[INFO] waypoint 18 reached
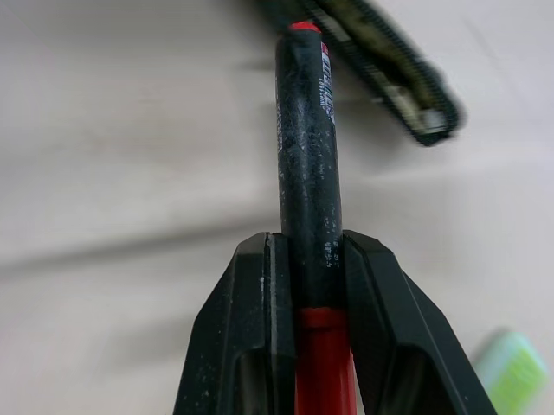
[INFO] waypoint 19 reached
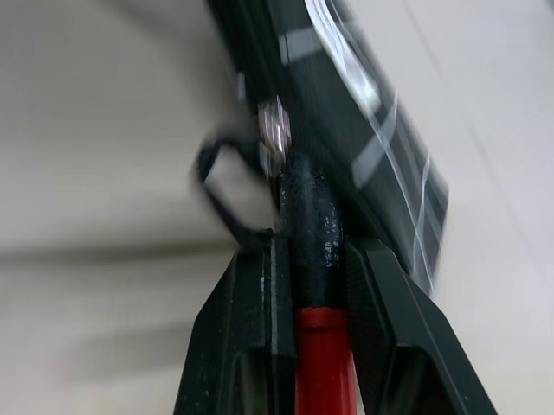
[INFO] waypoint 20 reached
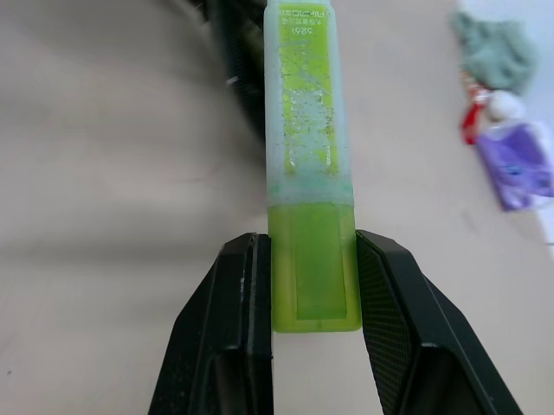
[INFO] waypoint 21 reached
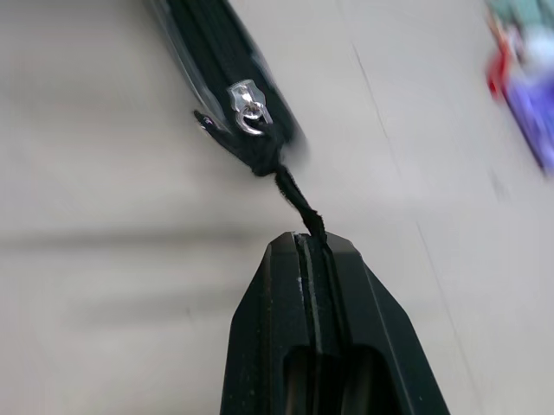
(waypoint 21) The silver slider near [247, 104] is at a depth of 16.6 centimetres.
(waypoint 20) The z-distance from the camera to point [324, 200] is 9.4 centimetres.
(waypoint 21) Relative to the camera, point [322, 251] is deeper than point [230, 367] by 2.1 centimetres.
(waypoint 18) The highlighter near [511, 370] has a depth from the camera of 15.7 centimetres.
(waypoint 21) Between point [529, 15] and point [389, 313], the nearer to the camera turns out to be point [389, 313].
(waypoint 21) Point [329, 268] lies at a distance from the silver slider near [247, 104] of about 11.6 centimetres.
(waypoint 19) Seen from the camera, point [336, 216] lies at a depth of 9.1 centimetres.
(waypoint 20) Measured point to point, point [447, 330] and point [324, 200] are 4.4 centimetres apart.
